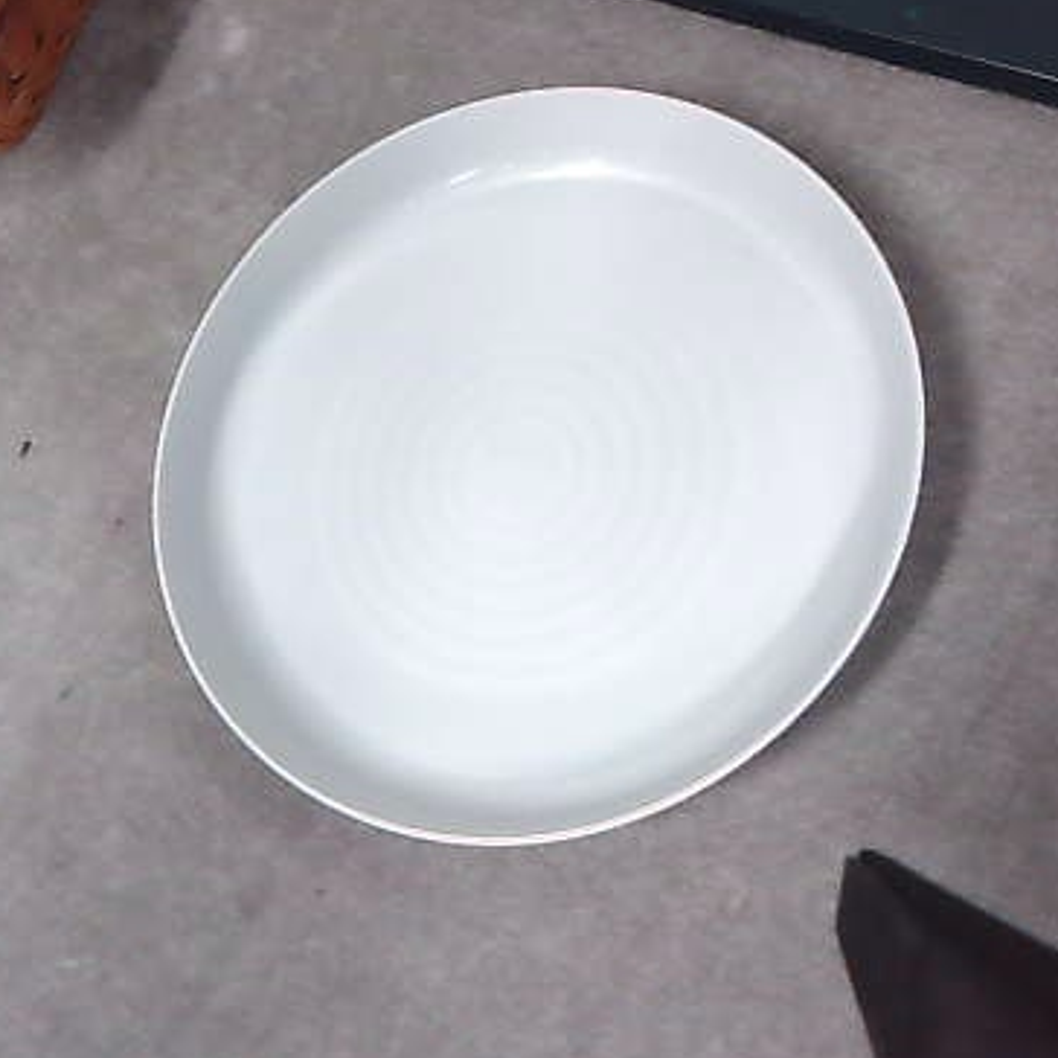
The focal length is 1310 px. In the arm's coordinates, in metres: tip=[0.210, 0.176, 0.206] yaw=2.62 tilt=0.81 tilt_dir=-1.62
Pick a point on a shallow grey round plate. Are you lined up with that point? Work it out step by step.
Shallow grey round plate: pixel (536, 457)
Where the gripper would land if lowered straight down: (728, 978)
Offset right in the picture: about -0.033 m
Offset up in the picture: about 0.122 m
Picture right, in the arm's axes = (cos(yaw), sin(yaw)) = (cos(2.62), sin(2.62)) = (-0.867, 0.498)
Picture up, in the arm's axes = (-sin(yaw), cos(yaw)) = (-0.498, -0.867)
Move = offset right * picture right + offset up * picture up = -0.033 * (-0.867, 0.498) + 0.122 * (-0.498, -0.867) = (-0.032, -0.122) m
New position = tip + move = (0.210, 0.176) + (-0.032, -0.122) = (0.178, 0.054) m
Length of the move = sqrt((-0.032)^2 + (-0.122)^2) = 0.126 m
Lined up (within 0.02 m)? 0.126 >= 0.02, so no
